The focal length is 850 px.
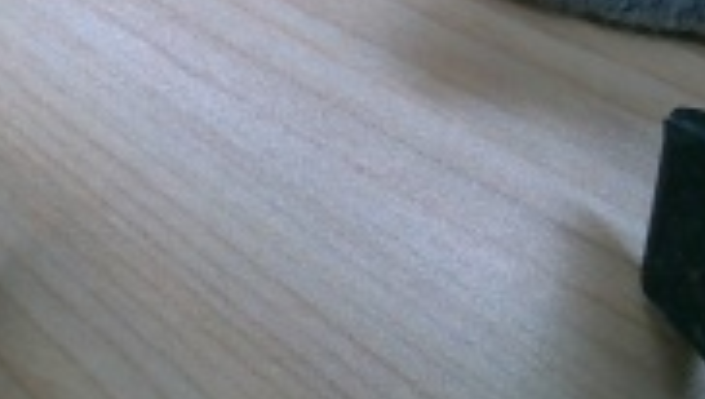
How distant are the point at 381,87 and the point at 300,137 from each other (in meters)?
0.014

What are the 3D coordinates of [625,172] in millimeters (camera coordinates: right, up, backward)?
(35, 4, -115)

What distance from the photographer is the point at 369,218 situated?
0.108m

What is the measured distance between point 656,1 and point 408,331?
5.6 cm

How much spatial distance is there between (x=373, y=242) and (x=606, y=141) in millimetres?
34

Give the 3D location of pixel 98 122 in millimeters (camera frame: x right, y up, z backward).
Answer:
(-34, 10, -108)

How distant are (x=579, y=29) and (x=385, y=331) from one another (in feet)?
0.171

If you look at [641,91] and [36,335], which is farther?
[641,91]

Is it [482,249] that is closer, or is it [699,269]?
[699,269]

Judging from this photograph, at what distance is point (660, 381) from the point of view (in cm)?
10.5

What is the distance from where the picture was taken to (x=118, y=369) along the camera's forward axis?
97 mm

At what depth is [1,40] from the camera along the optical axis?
0.363 feet

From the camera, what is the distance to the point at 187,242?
10.4 centimetres

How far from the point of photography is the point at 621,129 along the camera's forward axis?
117mm

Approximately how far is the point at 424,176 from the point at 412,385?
1.03 inches

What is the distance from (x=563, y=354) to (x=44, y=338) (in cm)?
6.0

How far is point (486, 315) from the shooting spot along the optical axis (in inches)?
4.15

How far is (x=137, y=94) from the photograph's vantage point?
11.0 cm

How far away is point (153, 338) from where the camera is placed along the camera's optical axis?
0.325 feet

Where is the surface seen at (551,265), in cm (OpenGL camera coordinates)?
(2.4, -0.8, -10.9)
